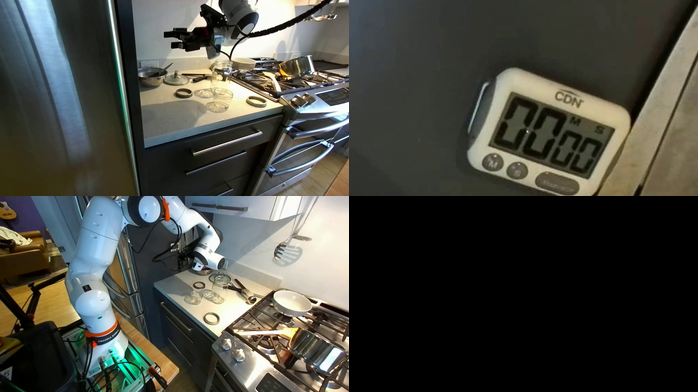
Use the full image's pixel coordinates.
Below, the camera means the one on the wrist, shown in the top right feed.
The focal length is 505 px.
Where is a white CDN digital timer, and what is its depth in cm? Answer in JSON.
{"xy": [547, 135], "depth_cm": 28.0}
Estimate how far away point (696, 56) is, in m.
0.279
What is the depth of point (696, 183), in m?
0.311
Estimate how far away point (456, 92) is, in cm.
29.4
